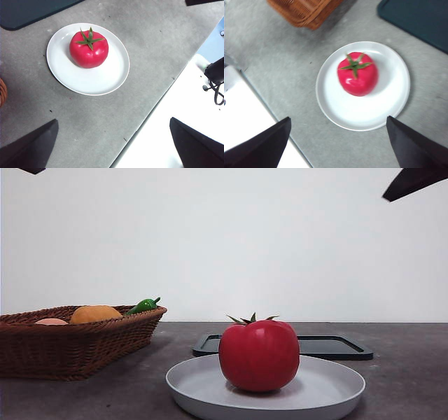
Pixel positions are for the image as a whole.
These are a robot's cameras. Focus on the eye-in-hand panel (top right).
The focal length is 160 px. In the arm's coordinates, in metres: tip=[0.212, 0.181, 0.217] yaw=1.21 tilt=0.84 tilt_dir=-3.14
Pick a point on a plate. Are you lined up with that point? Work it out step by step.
Plate: at (388, 105)
Where the gripper would land if it went straight down: (376, 138)
Gap right in the image ≈ 0.028 m
Gap up in the image ≈ 0.057 m
Image right, in the arm's axes = (cos(yaw), sin(yaw)) = (cos(1.21), sin(1.21)) = (0.353, 0.936)
Image up, in the arm's axes = (-sin(yaw), cos(yaw)) = (-0.936, 0.353)
Move = gap right * image right + gap up * image up = 0.028 * (0.353, 0.936) + 0.057 * (-0.936, 0.353) = (-0.043, 0.046) m
Goal = tip + move = (0.212, 0.181) + (-0.043, 0.046) = (0.169, 0.227) m
Distance to move = sqrt((-0.043)^2 + 0.046^2) = 0.063 m
Lined up (within 0.02 m)? 0.063 >= 0.02, so no
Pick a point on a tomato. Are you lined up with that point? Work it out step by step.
Tomato: at (357, 74)
Where the gripper would land if it went straight down: (376, 138)
Gap right in the image ≈ -0.015 m
Gap up in the image ≈ 0.102 m
Image right, in the arm's axes = (cos(yaw), sin(yaw)) = (cos(1.21), sin(1.21)) = (0.353, 0.936)
Image up, in the arm's axes = (-sin(yaw), cos(yaw)) = (-0.936, 0.353)
Move = gap right * image right + gap up * image up = -0.015 * (0.353, 0.936) + 0.102 * (-0.936, 0.353) = (-0.101, 0.022) m
Goal = tip + move = (0.212, 0.181) + (-0.101, 0.022) = (0.111, 0.203) m
Distance to move = sqrt((-0.101)^2 + 0.022^2) = 0.103 m
Lined up (within 0.02 m)? 0.103 >= 0.02, so no
